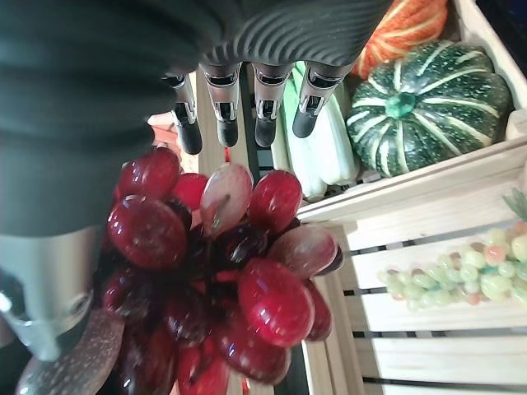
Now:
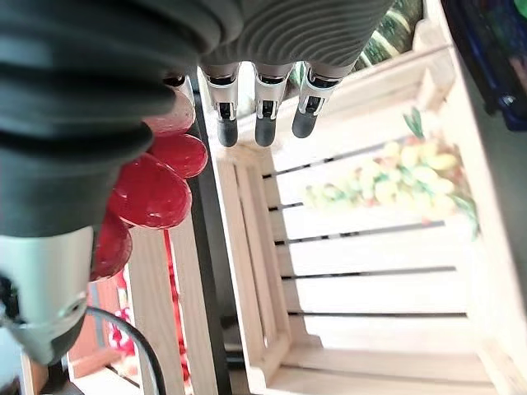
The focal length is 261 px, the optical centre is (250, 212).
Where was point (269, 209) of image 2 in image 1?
[345, 293]
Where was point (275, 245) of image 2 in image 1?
[353, 337]
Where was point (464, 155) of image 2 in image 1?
out of view
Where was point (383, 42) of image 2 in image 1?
[470, 131]
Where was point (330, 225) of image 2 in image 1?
[423, 319]
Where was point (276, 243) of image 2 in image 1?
[354, 334]
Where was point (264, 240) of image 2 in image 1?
[340, 329]
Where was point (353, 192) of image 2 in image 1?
[452, 283]
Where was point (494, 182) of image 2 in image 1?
out of view
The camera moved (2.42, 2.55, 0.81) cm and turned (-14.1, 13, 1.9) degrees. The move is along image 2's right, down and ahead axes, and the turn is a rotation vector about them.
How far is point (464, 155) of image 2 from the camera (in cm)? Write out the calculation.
Match in image 1: out of view, so can't triangulate
Estimated depth ~ 34.1 cm
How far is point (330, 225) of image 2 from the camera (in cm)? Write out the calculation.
Match in image 1: (423, 319)
Lens distortion: small
With the camera's turn undone = (423, 319) rotated by (14.1, -13, -1.9) degrees = (342, 238)
Parallax in y = 238 - 225 = 13 px
Pixels from centre = 238 - 212 = 26 px
Depth = (focal length * move down - pixels from centre * move ahead) / parallax = (261 * 2.55 - 26 * 0.81) / 13 = (665.55 - 21.06) / 13 = 644.49 / 13 = 49.6 cm
